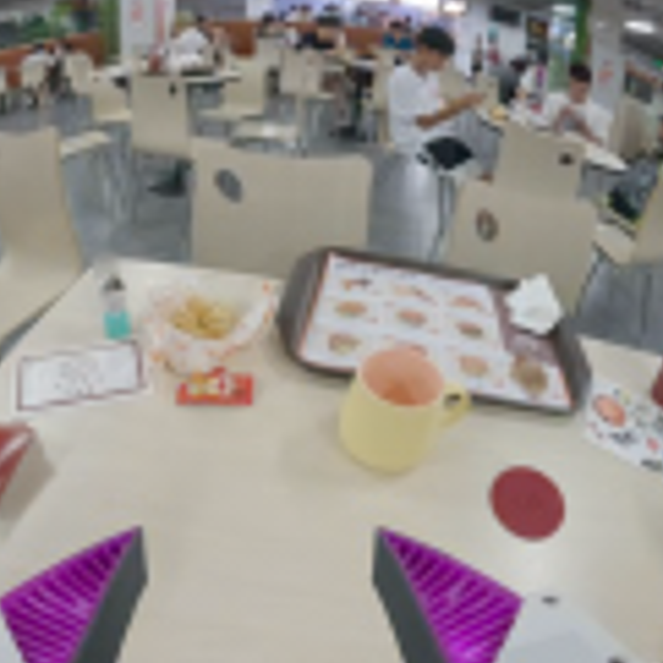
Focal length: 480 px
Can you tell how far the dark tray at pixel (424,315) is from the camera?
67.5 cm

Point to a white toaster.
No white toaster in view, so I can't say.

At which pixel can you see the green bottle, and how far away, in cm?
(117,320), 55.1 cm

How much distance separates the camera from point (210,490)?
42.1 cm

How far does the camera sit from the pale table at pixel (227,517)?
40.0 cm

